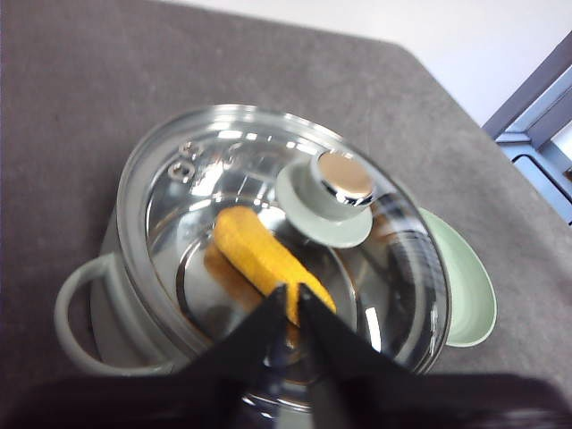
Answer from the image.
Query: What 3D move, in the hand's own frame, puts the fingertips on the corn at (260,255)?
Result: It's 1.1 inches left, 2.9 inches down and 7.5 inches forward in the gripper's frame.
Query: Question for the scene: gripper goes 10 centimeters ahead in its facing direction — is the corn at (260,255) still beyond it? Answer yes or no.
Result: yes
